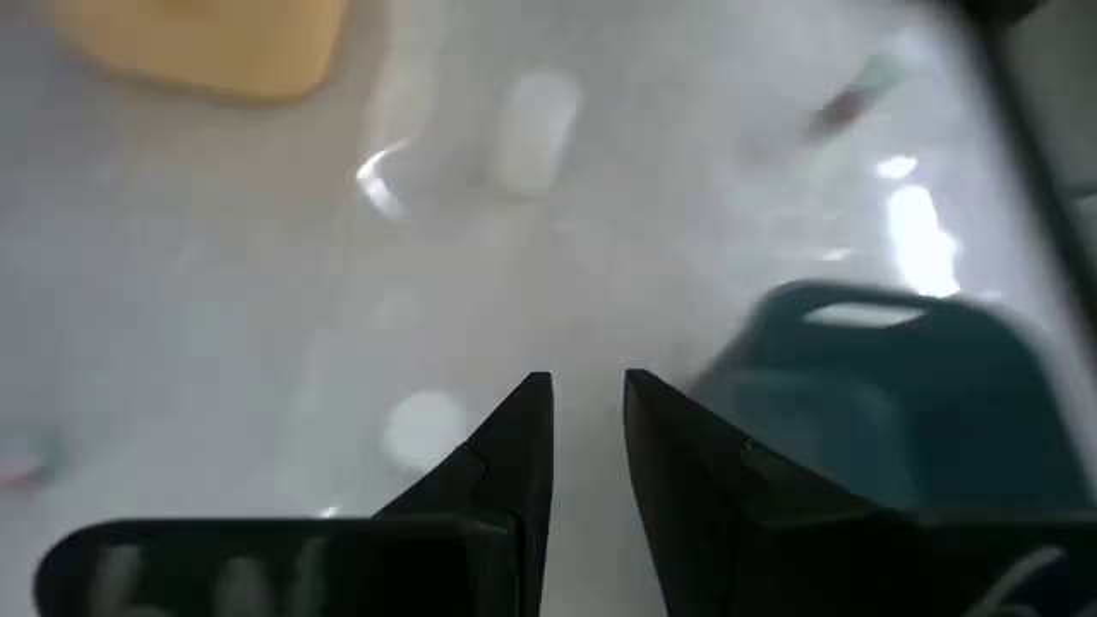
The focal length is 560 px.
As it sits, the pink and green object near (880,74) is 4.6 centimeters tall.
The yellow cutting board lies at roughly 25.2 centimeters from the camera.
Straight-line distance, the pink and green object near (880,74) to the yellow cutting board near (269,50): 34.1 centimeters.
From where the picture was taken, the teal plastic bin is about 26.3 centimeters away.
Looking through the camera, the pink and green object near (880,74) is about 33.6 centimeters away.
